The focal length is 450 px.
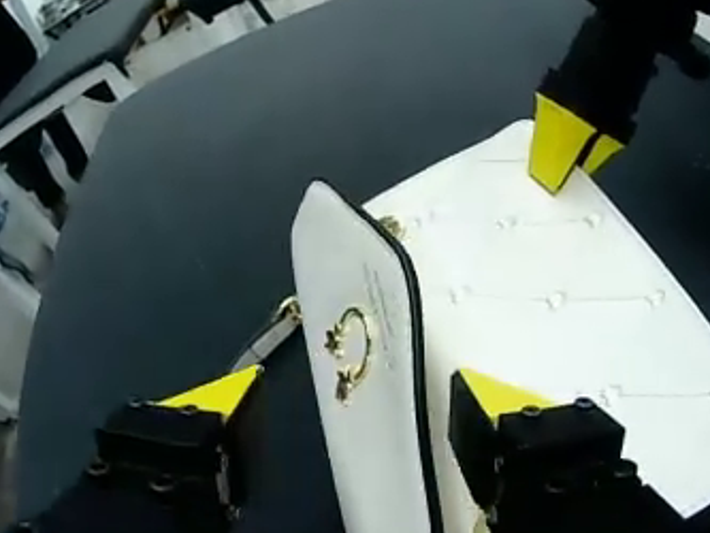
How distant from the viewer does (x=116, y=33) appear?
116.5cm

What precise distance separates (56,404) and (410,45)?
1.575ft

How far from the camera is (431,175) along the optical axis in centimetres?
22.2

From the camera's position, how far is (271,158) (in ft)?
1.253

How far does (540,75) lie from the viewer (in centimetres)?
34.4

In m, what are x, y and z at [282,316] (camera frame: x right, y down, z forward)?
(-0.043, 0.030, 0.267)

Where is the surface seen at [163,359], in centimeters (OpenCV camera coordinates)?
(-12.7, 6.4, 27.9)

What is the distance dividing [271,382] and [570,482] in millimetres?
197

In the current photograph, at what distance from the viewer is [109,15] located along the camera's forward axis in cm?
153.0

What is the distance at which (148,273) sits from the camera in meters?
0.338

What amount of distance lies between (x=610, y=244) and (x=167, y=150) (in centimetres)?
44.9

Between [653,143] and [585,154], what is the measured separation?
0.434ft

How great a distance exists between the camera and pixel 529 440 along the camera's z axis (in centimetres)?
7.8

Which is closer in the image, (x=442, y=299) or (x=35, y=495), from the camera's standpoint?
(x=442, y=299)

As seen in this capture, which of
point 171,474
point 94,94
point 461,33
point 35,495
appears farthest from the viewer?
point 94,94

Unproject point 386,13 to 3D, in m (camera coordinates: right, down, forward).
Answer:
(0.042, -0.328, 0.523)

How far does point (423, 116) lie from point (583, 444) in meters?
0.323

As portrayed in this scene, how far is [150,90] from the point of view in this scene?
0.621m

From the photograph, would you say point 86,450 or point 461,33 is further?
point 461,33

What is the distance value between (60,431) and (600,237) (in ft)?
1.165

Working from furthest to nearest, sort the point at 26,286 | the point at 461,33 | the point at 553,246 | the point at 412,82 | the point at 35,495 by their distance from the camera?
the point at 26,286 → the point at 461,33 → the point at 412,82 → the point at 35,495 → the point at 553,246

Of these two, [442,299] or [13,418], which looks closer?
[442,299]

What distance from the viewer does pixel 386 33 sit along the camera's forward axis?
1.582ft
